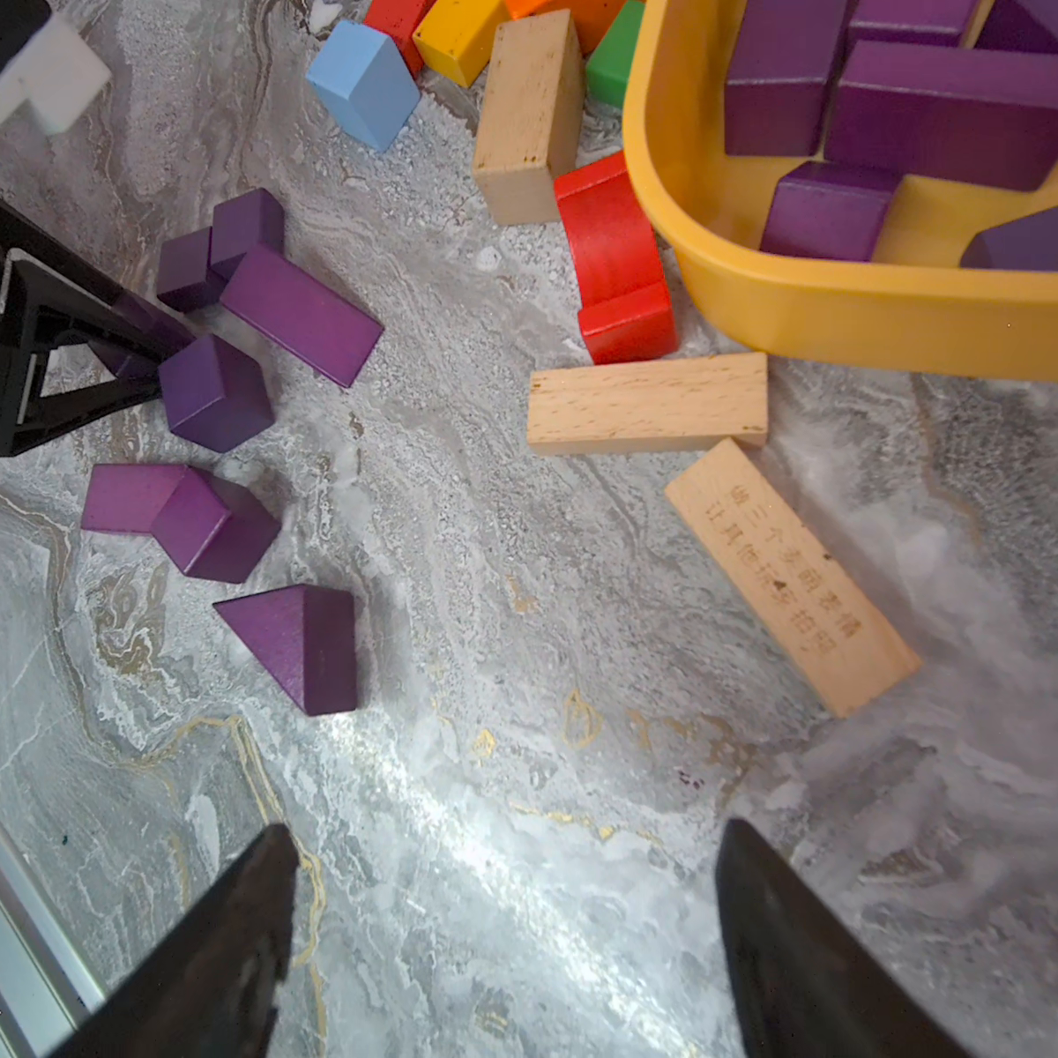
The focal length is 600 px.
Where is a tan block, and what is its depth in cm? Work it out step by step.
Pixel: (646, 404)
Edge pixels: (528, 413), (767, 398)
Apparent size = sqrt((767 - 528)^2 + (413 - 398)^2) = 239 px
Physical size ≈ 7.4 cm
Depth = focal length * physical size / apparent size = 600 * 7.4 / 239 = 18.6 cm
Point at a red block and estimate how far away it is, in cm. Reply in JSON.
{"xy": [610, 248], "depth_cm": 20.4}
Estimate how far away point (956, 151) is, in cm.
17.1
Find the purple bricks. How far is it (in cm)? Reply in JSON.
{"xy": [302, 315], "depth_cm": 24.7}
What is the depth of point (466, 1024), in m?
0.18
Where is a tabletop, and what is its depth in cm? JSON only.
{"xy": [566, 826], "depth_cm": 18.6}
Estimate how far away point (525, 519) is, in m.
0.21
